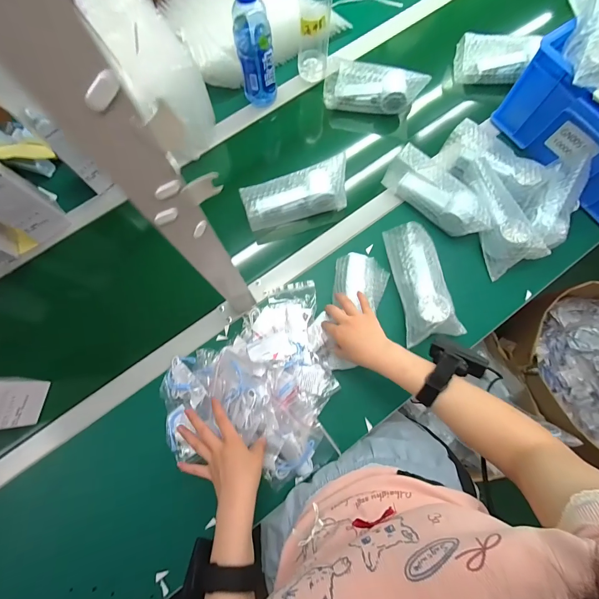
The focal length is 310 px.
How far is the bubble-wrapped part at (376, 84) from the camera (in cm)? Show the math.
Edge pixels: (324, 80), (420, 93)
Real size ≈ 20.6 cm
Size in the image = √((420 − 324)² + (93 − 80)²) = 97 px
Depth = focal length × real size / size in the image = 310 × 20.6 / 97 = 65.8 cm
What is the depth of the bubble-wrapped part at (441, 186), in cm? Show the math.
Edge pixels: (393, 158), (487, 229)
Real size ≈ 22.2 cm
Size in the image = √((487 − 393)² + (229 − 158)²) = 118 px
Depth = focal length × real size / size in the image = 310 × 22.2 / 118 = 58.3 cm
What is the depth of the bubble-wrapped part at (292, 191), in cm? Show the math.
Edge pixels: (246, 214), (345, 179)
Real size ≈ 20.5 cm
Size in the image = √((345 − 246)² + (214 − 179)²) = 105 px
Depth = focal length × real size / size in the image = 310 × 20.5 / 105 = 60.5 cm
